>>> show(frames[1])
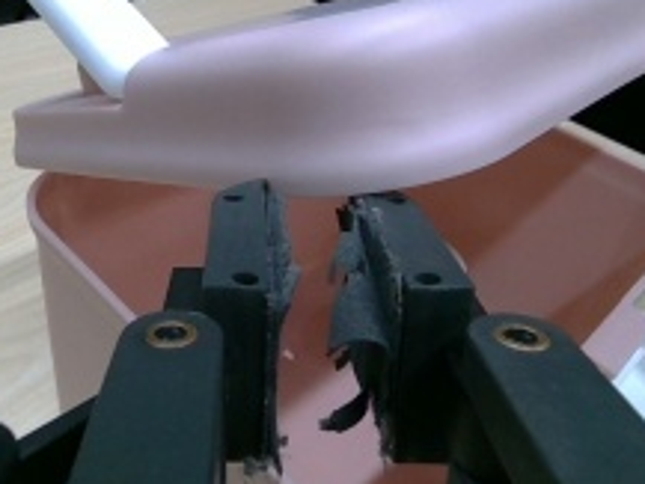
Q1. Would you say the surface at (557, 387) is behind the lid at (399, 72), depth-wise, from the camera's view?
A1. No.

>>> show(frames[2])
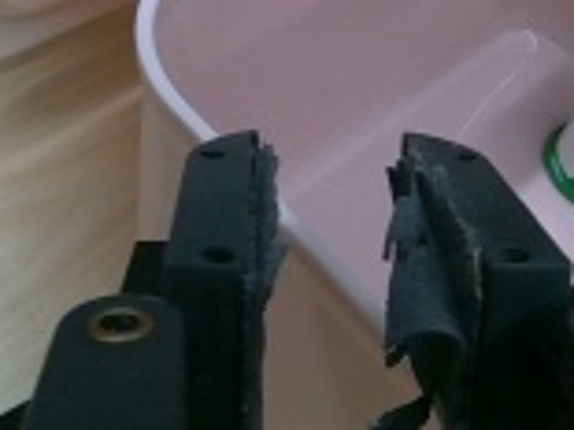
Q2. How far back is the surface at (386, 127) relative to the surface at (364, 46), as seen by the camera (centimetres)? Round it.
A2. Estimated 6 centimetres.

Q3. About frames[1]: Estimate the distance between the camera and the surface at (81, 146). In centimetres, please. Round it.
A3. About 17 centimetres.

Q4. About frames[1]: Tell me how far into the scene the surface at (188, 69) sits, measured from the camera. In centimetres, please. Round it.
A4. The camera is 12 centimetres from the surface at (188, 69).

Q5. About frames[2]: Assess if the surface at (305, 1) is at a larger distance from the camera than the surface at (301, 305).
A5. Yes.

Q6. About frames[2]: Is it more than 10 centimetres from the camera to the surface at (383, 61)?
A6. Yes.

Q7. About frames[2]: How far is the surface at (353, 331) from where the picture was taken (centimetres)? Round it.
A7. That's 11 centimetres.

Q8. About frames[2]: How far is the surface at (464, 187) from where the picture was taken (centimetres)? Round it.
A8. It's about 9 centimetres away.

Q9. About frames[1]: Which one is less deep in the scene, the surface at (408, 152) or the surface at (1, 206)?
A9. Should be the surface at (408, 152).

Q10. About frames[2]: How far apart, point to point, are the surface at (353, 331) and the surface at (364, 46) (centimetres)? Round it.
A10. Just about 14 centimetres.

